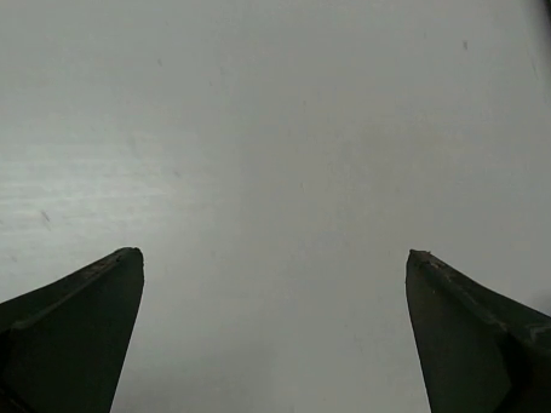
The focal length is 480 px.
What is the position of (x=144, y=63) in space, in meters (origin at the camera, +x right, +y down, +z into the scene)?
(-0.083, -0.090, 0.303)

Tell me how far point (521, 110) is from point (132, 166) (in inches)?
15.95

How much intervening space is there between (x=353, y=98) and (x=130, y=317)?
0.942ft

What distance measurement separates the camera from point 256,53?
0.344 metres

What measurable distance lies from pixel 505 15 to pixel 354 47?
23.3cm

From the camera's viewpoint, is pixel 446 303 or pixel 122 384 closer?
pixel 446 303

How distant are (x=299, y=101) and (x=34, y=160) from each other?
18.4 cm

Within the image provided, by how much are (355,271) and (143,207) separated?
16.0 cm

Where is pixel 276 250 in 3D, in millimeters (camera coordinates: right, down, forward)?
(1, 29, 323)

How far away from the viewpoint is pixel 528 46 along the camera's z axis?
0.518m

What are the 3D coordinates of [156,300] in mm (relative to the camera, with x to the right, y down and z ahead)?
(-69, 55, 279)

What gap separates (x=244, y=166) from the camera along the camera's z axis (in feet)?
1.058

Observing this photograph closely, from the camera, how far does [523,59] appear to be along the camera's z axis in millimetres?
508

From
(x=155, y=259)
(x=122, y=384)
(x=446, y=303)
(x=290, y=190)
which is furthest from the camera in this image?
(x=290, y=190)

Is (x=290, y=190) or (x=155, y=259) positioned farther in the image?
(x=290, y=190)

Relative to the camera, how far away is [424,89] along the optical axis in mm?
424

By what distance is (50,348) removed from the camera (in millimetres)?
96

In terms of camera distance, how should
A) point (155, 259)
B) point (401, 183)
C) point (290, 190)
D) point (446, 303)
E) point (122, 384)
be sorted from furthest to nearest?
point (401, 183) > point (290, 190) > point (155, 259) > point (122, 384) > point (446, 303)

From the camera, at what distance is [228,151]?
319 mm

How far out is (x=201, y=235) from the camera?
300 millimetres

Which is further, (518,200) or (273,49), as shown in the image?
(518,200)

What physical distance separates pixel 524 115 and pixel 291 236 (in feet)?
1.052

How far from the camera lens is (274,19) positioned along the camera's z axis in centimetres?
35.7
